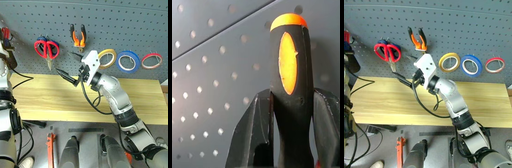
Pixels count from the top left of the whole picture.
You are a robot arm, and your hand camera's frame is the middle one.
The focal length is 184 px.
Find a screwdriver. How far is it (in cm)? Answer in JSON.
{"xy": [290, 83], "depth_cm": 8.8}
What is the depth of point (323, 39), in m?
0.12
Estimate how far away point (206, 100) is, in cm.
18.1
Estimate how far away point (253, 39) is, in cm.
14.0
